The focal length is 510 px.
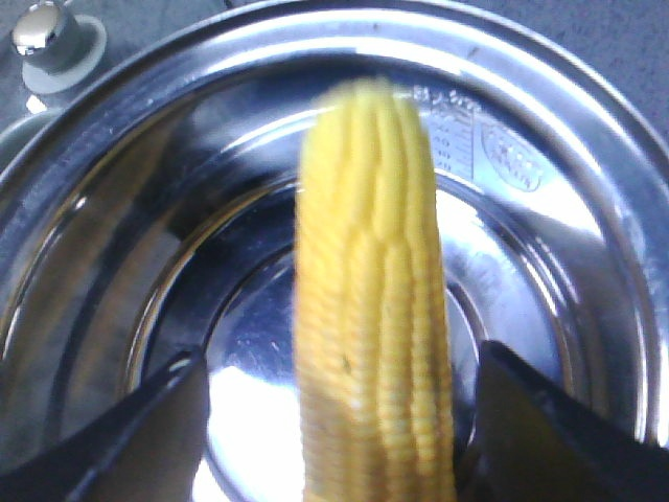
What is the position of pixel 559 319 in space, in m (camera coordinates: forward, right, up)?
(0.162, 0.069, -0.025)

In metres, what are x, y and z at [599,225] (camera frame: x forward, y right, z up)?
(0.142, 0.072, 0.004)

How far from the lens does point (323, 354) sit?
0.400 ft

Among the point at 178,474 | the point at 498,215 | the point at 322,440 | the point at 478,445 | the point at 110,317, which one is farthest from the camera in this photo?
the point at 110,317

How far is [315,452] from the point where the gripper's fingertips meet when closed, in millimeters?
20

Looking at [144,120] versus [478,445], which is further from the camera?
[144,120]

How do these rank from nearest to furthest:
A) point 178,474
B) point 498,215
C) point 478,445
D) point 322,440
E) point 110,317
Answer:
point 178,474 → point 322,440 → point 478,445 → point 498,215 → point 110,317

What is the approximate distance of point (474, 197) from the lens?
0.613ft

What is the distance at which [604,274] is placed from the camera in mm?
141

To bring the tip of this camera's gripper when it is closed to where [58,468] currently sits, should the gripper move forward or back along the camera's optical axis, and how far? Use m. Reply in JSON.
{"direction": "back", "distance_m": 0.046}

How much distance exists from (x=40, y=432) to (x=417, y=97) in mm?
179

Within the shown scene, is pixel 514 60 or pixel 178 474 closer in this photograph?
pixel 178 474

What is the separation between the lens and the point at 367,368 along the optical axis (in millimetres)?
117

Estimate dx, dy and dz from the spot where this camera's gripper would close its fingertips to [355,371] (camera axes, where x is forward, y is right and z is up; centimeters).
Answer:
(0.1, 0.3, 0.2)

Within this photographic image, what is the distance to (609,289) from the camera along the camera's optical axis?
0.140 m

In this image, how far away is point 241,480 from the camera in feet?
0.652

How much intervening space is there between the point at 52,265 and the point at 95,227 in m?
0.020

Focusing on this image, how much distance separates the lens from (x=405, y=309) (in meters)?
0.120

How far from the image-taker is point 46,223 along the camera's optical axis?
0.186 m

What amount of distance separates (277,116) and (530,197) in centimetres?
10.2

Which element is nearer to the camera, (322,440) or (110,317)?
(322,440)

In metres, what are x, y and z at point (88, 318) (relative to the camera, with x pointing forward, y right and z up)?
(0.205, -0.100, -0.031)

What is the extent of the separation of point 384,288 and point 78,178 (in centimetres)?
13.0

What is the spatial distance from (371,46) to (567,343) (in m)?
0.118

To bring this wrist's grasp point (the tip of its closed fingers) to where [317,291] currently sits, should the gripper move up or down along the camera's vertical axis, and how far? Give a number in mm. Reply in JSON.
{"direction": "up", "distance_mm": 19}

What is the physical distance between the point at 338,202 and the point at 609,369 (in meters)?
0.085

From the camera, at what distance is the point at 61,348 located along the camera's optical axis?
0.197 metres
